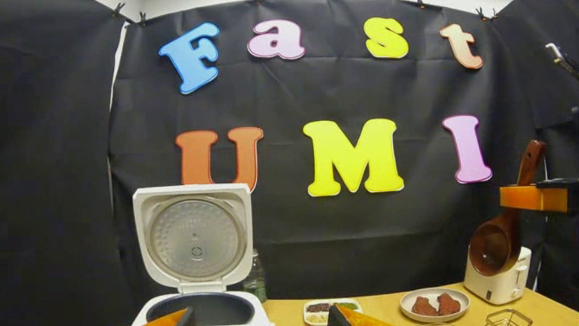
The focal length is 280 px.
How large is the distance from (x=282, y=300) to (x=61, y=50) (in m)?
1.223

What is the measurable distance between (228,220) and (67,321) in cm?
71.1

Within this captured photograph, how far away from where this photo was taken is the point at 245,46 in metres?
0.987

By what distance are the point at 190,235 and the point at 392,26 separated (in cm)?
114.8

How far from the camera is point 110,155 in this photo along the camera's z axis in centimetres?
88.6

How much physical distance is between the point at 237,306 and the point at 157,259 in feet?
0.630

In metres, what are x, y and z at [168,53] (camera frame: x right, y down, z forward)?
(-0.487, -0.533, 0.987)

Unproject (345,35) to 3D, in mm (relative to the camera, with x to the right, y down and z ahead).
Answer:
(228, -577, 978)

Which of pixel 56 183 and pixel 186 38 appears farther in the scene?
pixel 186 38

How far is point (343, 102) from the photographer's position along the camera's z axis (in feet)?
3.077

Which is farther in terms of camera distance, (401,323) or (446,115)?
(446,115)

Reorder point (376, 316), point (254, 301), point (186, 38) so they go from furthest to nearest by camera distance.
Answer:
point (186, 38) → point (376, 316) → point (254, 301)

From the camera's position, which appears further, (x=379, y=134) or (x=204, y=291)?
(x=379, y=134)

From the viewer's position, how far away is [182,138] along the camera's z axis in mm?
924

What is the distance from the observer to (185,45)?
3.257ft

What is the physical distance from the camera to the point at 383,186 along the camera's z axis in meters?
0.881

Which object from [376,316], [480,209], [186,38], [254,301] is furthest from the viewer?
[186,38]

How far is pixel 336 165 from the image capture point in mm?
901

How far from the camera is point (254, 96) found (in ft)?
3.127

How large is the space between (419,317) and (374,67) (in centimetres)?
92.9

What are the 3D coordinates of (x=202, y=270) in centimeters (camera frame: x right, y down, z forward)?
(-17.6, 24.7, 50.5)

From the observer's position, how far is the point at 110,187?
86.4 centimetres

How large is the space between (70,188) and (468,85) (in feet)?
4.855
